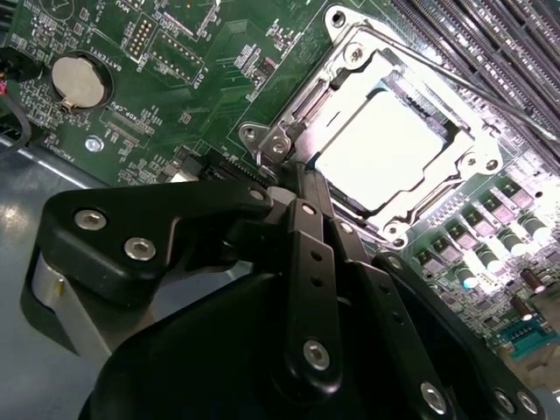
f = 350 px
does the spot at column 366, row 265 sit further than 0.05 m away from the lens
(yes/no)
yes
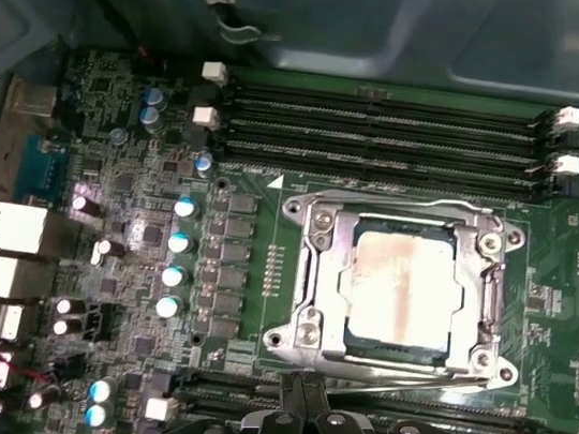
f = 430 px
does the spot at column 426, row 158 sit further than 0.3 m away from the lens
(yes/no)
no
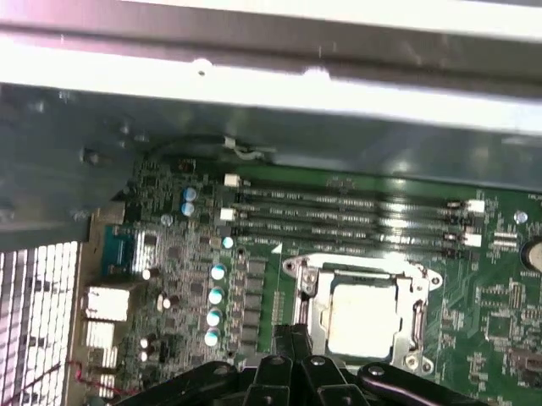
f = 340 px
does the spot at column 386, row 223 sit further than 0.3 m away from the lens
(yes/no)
no
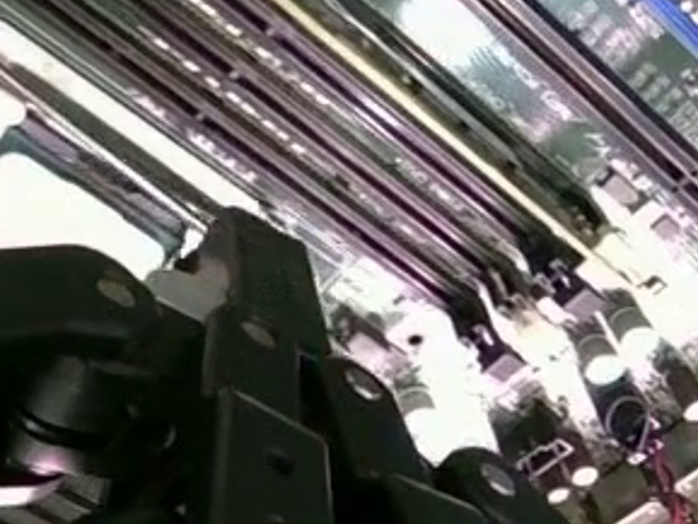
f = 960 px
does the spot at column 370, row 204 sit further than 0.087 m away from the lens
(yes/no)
yes
